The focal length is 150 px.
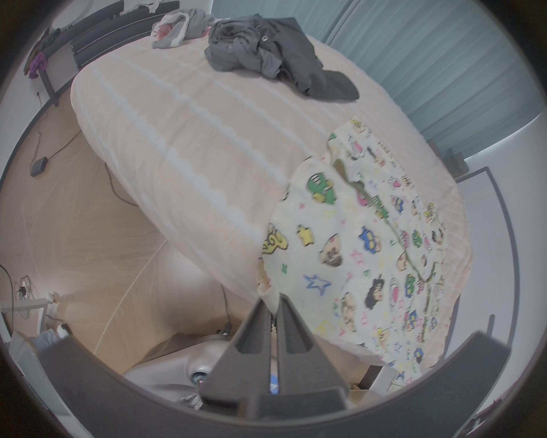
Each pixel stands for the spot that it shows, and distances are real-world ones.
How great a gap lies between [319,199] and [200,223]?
14.9 centimetres

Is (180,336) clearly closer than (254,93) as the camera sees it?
No

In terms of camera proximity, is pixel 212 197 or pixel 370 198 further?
pixel 370 198

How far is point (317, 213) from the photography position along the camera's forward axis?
183 mm

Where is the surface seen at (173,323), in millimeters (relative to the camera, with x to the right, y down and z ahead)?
(-363, 380, 404)

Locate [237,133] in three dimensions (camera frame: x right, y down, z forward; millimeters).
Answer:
(-48, -118, 184)

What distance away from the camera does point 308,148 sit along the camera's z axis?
0.22m

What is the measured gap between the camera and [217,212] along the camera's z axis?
0.16 m

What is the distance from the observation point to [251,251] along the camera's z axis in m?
0.16

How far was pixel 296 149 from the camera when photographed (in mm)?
210

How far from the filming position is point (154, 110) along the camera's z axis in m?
0.15

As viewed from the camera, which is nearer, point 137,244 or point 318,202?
point 318,202

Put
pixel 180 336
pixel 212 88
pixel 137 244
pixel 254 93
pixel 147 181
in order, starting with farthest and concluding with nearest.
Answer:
1. pixel 137 244
2. pixel 180 336
3. pixel 254 93
4. pixel 212 88
5. pixel 147 181

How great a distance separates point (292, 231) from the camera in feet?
0.55

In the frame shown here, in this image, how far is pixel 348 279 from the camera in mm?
177

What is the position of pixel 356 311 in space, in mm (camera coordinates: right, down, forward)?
(121, 133, 174)

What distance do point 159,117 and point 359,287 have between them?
37.3cm

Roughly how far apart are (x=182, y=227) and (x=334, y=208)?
0.20 meters

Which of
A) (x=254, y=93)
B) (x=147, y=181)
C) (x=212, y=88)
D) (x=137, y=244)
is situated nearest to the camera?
(x=147, y=181)

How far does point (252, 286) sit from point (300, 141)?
22.7 centimetres

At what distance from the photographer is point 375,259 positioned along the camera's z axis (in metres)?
0.20

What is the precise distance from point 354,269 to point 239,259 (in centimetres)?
15.5

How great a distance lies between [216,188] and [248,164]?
5.0 centimetres
